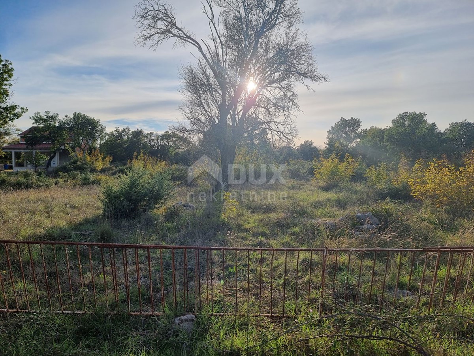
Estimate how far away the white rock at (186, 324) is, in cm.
250.6
